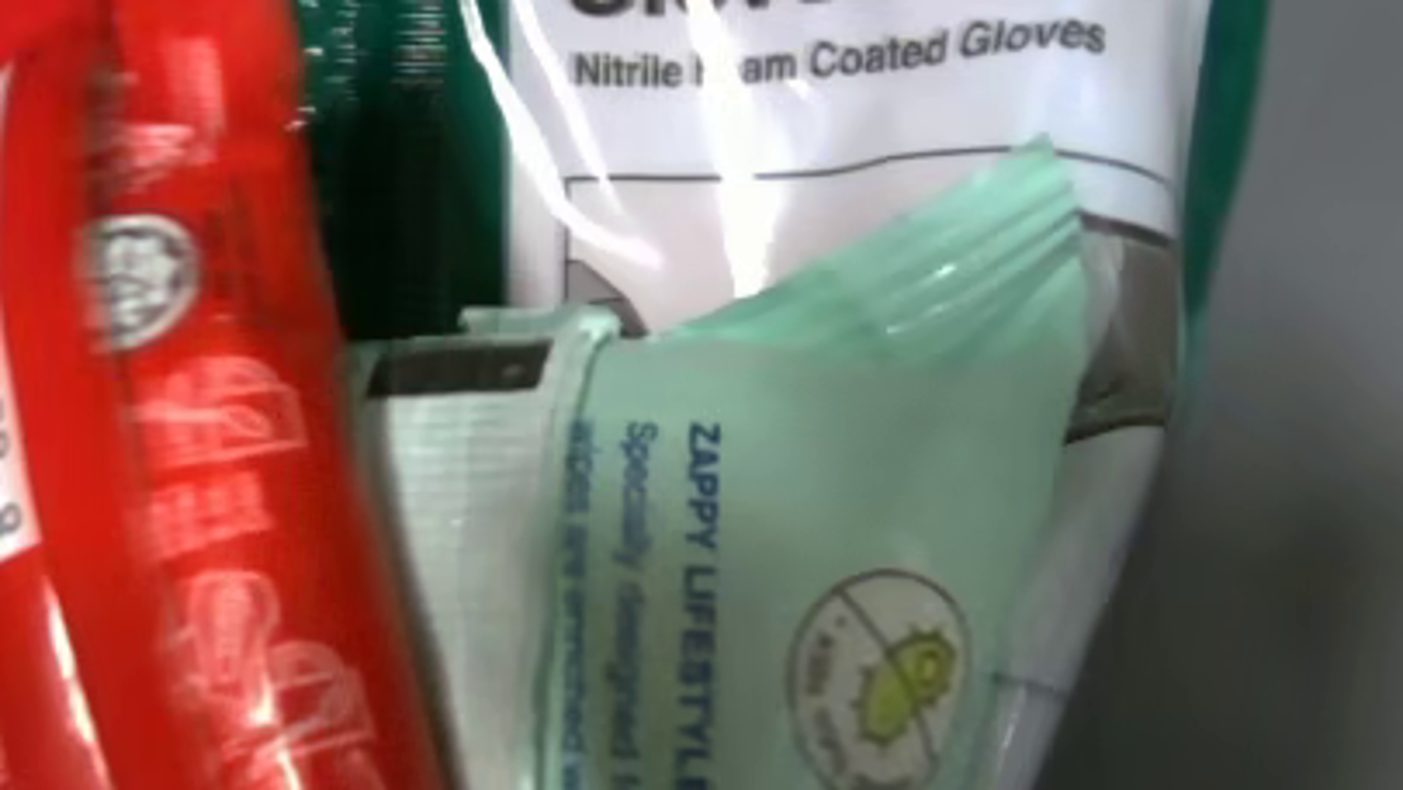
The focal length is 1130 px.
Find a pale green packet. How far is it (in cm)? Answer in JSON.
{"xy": [812, 441], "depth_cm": 6.5}
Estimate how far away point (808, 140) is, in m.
0.08
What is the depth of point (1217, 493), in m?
0.10
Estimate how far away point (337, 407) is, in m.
0.06
